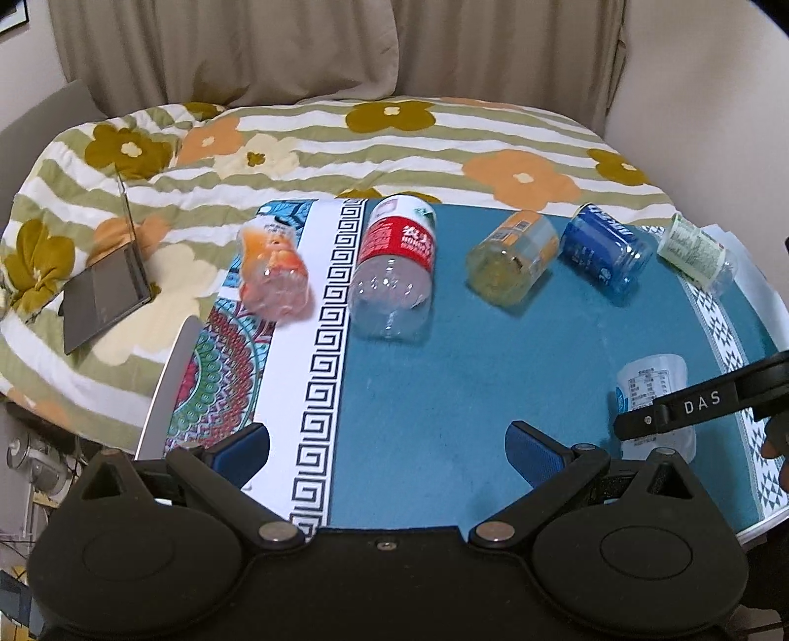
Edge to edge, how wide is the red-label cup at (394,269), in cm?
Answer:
6.0 cm
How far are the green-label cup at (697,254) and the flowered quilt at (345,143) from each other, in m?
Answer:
0.838 m
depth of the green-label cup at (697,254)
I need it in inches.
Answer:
12.1 in
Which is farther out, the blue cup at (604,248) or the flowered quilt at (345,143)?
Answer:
the flowered quilt
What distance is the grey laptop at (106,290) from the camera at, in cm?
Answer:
56.7 cm
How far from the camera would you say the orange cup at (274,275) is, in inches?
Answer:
10.3 in
